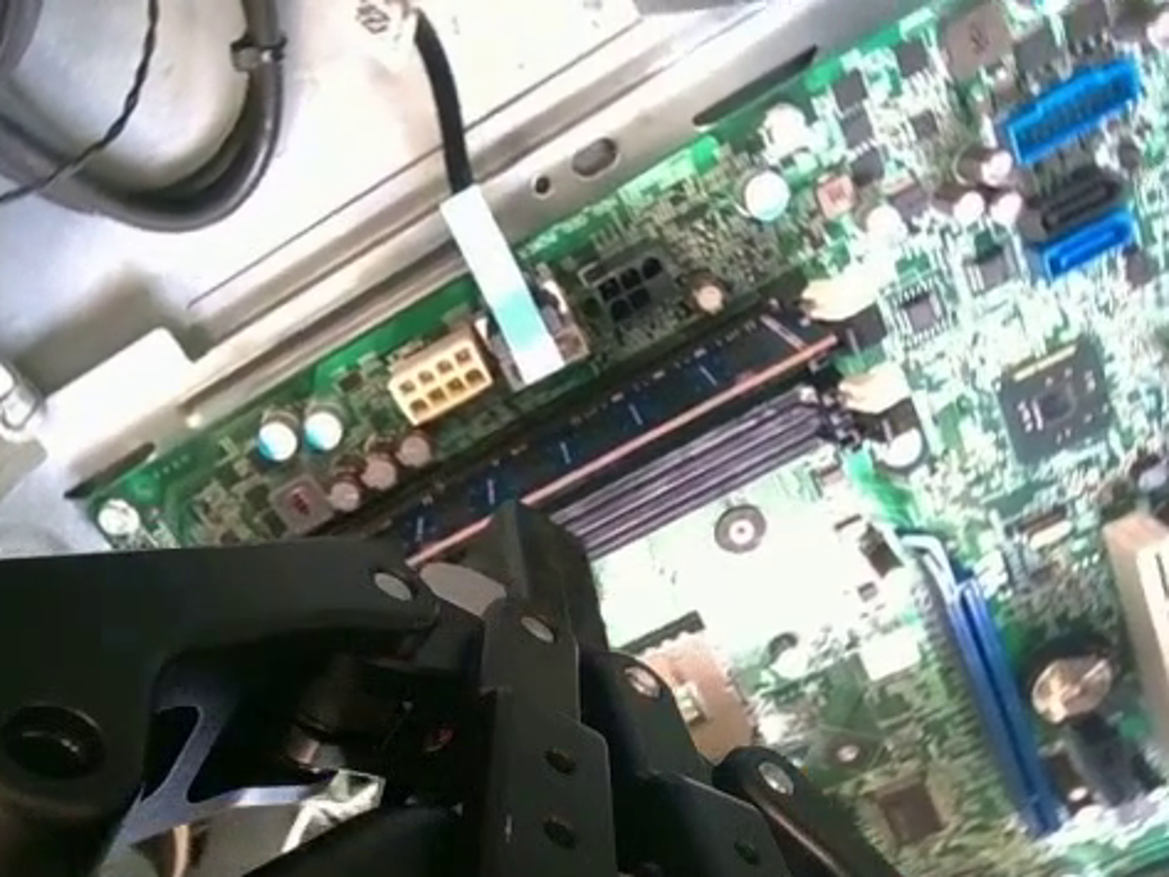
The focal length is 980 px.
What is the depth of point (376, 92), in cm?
19.0
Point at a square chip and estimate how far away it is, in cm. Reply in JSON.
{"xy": [1054, 396], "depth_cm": 20.9}
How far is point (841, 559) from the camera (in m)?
0.227
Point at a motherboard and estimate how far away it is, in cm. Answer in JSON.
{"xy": [905, 433], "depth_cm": 21.0}
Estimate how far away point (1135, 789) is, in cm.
25.4
